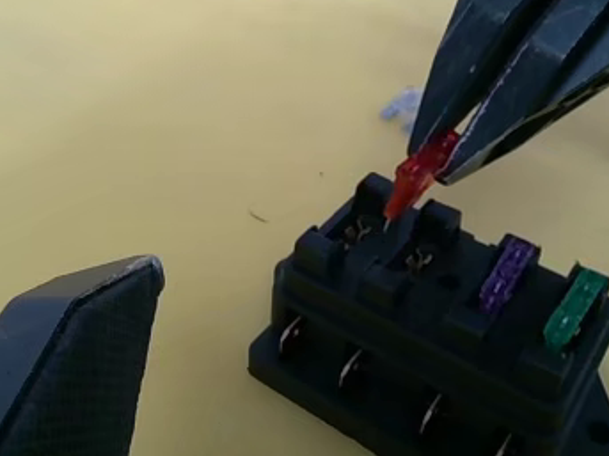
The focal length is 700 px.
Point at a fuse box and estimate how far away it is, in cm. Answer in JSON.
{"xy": [450, 368], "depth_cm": 12.9}
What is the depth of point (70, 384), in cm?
7.0
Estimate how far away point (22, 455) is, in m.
0.06
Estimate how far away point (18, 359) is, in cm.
6.6
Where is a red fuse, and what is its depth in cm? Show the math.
Position in the image: (414, 176)
Endpoints: (383, 212), (453, 129)
Size in the image = sqrt((453 - 383)^2 + (212 - 129)^2) = 109 px
Real size ≈ 2.2 cm
Depth = focal length * real size / size in the image = 700 * 2.2 / 109 = 14.1 cm
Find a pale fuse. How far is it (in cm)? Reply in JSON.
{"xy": [396, 107], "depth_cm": 23.5}
